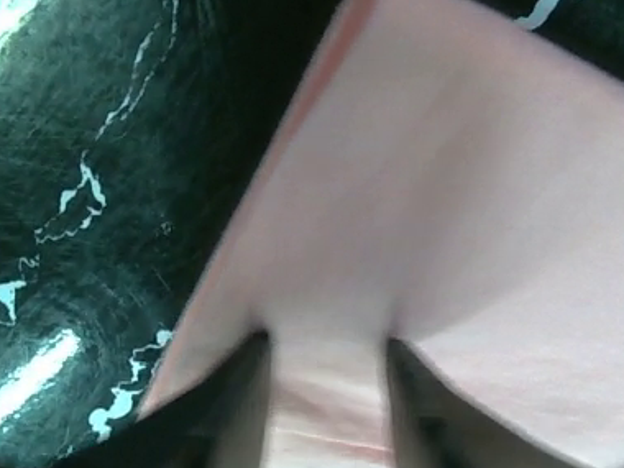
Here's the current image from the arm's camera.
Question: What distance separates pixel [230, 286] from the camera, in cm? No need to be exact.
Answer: Around 14 centimetres

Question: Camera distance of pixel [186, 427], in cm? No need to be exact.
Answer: Around 9 centimetres

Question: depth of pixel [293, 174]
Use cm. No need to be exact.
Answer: Around 13 centimetres

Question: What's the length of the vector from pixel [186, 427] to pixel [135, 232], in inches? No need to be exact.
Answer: Around 2 inches

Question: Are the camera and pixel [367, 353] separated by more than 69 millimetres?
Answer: Yes

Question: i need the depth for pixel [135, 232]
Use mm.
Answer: Around 135 millimetres

